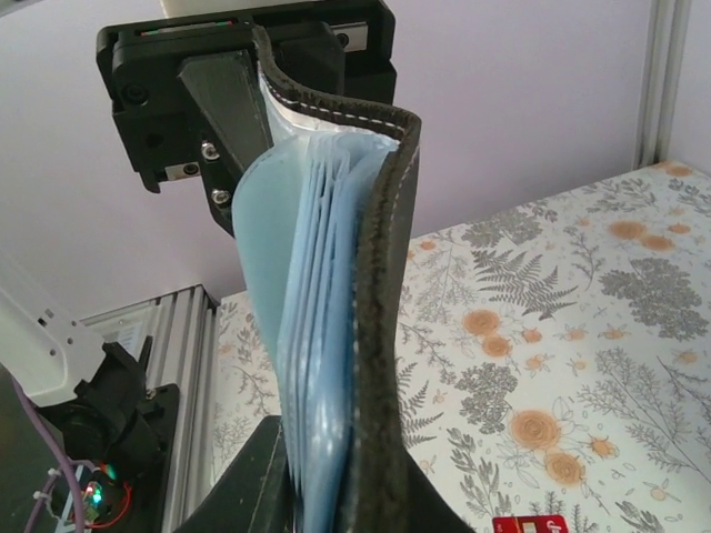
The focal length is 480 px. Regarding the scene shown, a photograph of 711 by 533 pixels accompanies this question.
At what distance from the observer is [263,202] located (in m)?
0.094

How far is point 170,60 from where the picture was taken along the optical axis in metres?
0.137

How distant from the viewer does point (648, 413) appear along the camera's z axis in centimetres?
43.4

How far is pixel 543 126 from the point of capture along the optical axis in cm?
71.4

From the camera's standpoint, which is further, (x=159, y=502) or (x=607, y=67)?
(x=607, y=67)

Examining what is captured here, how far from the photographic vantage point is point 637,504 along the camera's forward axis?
378mm

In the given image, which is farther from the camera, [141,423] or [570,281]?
[570,281]

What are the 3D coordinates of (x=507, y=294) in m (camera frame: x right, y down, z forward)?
(0.181, 0.034, 0.587)

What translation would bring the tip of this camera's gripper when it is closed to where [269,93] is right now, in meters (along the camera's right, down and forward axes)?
(-0.017, -0.080, 0.028)

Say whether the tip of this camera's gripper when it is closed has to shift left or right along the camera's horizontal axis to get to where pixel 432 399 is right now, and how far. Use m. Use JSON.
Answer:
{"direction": "right", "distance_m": 0.083}

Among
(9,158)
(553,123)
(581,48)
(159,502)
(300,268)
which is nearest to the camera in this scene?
(300,268)

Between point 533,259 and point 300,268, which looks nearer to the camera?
point 300,268

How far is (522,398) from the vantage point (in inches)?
18.56

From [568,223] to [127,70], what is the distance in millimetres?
641

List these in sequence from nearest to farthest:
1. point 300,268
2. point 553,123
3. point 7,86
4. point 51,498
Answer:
point 300,268 → point 51,498 → point 7,86 → point 553,123

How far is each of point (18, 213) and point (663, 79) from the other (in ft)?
3.026

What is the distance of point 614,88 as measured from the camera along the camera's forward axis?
2.300ft

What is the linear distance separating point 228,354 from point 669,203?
61.2 cm

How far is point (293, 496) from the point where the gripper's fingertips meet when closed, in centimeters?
3.1

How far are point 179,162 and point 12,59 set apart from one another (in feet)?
1.815

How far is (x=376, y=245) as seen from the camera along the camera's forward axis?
7.4cm

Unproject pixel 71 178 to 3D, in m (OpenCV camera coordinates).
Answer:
(-0.391, -0.122, 0.626)

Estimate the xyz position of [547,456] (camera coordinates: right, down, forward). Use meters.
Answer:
(0.164, 0.164, 0.421)

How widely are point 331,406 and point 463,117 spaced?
26.67 inches

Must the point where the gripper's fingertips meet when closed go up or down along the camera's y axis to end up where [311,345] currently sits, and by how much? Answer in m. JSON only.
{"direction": "up", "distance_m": 0.023}

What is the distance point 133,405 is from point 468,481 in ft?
1.033

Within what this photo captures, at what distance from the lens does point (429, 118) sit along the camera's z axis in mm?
675
